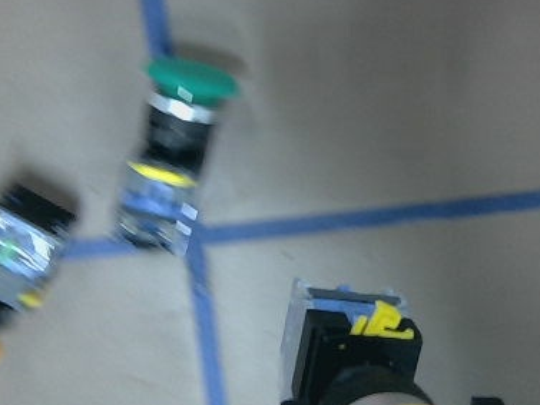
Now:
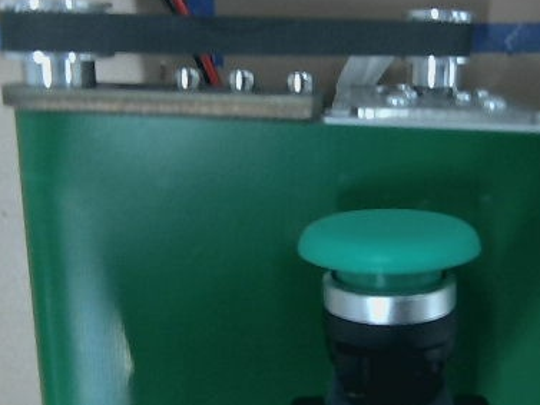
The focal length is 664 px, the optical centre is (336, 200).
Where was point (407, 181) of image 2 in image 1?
out of view
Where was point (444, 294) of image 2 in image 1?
out of view
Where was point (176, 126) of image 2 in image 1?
out of view
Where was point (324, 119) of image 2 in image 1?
out of view
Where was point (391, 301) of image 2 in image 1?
out of view
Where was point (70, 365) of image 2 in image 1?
out of view
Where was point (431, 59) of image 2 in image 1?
out of view
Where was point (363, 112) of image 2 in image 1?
out of view
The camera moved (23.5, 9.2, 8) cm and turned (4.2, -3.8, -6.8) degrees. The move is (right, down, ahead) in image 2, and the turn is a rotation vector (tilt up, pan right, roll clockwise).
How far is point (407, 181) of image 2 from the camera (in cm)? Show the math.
In image 1: out of view, so can't triangulate
Depth by eye ≈ 16.7 cm
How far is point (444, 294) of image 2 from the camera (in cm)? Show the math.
In image 1: out of view, so can't triangulate
Depth by eye ≈ 14.2 cm
